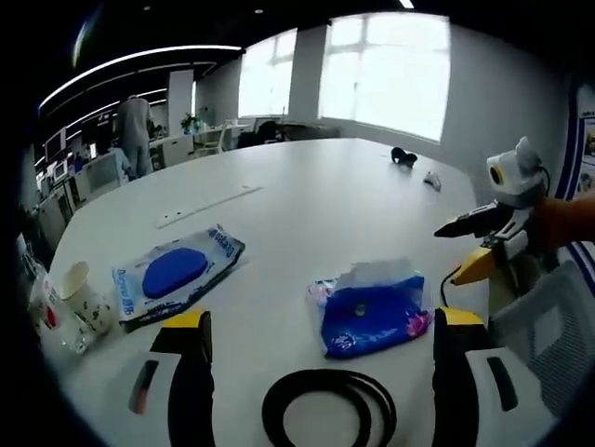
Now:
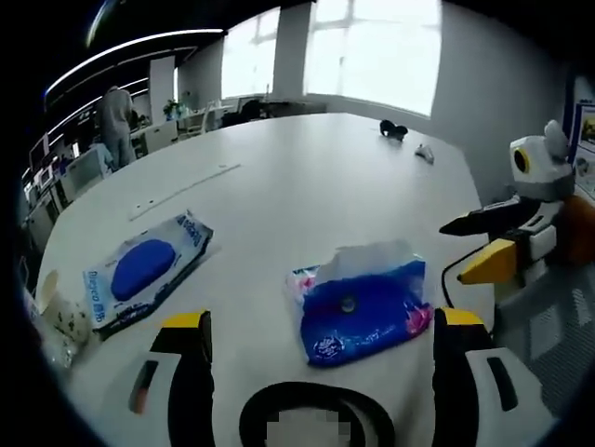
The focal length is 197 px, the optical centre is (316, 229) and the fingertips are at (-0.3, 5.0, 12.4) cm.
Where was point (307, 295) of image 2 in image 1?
[330, 297]
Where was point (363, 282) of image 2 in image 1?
[374, 292]
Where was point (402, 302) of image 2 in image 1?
[404, 310]
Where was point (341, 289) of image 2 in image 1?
[356, 296]
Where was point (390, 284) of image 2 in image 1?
[395, 294]
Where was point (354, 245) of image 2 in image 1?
[367, 261]
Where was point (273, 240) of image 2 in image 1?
[296, 256]
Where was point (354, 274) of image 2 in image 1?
[367, 284]
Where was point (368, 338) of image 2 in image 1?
[376, 337]
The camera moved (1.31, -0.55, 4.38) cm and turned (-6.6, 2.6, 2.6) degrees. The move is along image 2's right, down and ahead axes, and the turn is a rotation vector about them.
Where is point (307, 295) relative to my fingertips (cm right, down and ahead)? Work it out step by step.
In image 1: (330, 297)
Lens distortion: small
Corrected for the turn = (330, 297) rotated by (6.6, -2.6, -2.6) degrees = (323, 272)
Disparity in y = 272 - 295 = -23 px
Pixels from centre = 272 - 229 = 43 px
Depth = (focal length * move down - pixels from centre * move ahead) / disparity = (197 * (-0.55) - 43 * 4.38) / (-23) = (-108.35 - 188.34) / (-23) = -296.69 / (-23) = 12.9 cm
Right of the camera ~ -0.6 cm
Down from the camera ~ 4.5 cm
From the fingertips = (right, down, depth) - fingertips = (-0.6, 4.5, 12.9) - (-0.3, 5.0, 12.4) = (-0.3, -0.5, 0.5) cm
Is that point where the fingertips would close? yes
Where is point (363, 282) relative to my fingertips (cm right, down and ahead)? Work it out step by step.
In image 1: (374, 292)
Lens distortion: too large to triangulate
Depth ~ 16.7 cm
Right of the camera ~ 4.2 cm
Down from the camera ~ 4.7 cm
From the fingertips = (right, down, depth) - fingertips = (4.2, 4.7, 16.7) - (-0.3, 5.0, 12.4) = (4.5, -0.3, 4.3) cm
Is that point where the fingertips would close? no
